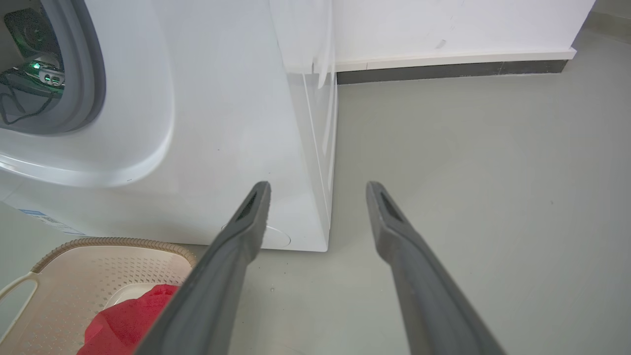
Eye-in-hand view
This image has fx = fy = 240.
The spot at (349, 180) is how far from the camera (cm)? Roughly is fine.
57 cm.

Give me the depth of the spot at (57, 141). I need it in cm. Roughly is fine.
29 cm.

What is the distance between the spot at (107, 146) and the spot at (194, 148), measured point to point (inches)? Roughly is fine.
5 in.

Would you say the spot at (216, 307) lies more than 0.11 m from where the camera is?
No.

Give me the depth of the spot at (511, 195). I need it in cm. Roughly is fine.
48 cm.

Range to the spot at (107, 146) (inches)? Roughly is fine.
11 in.

